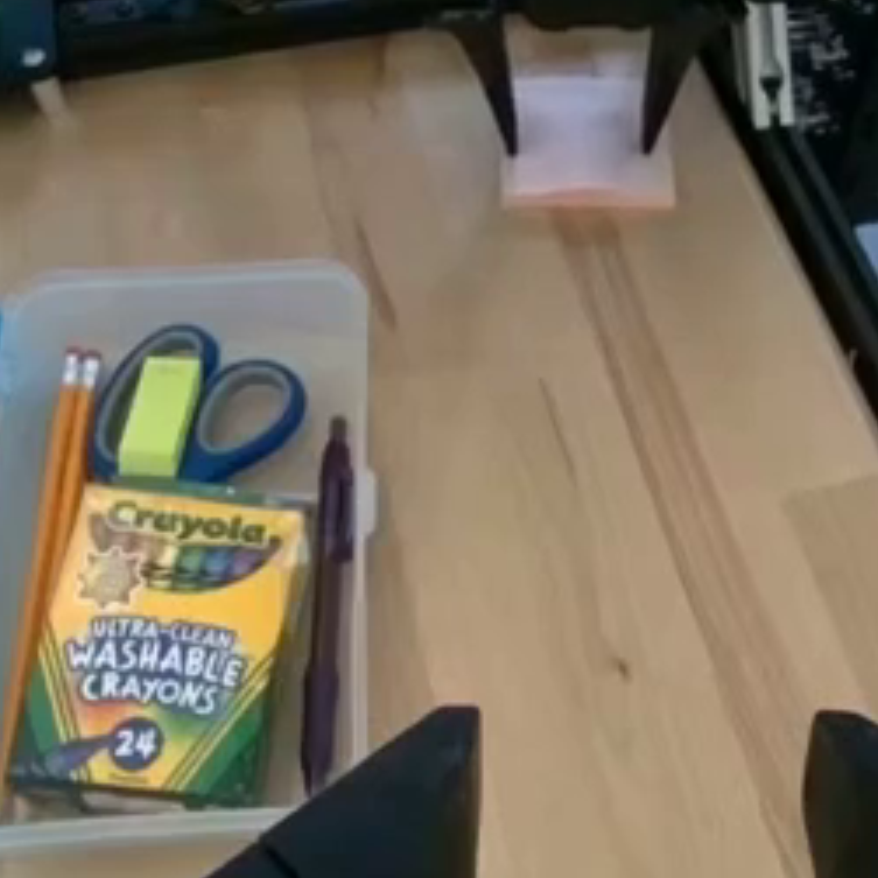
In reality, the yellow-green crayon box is 7.4 cm wide.
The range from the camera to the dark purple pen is 39.7 cm.
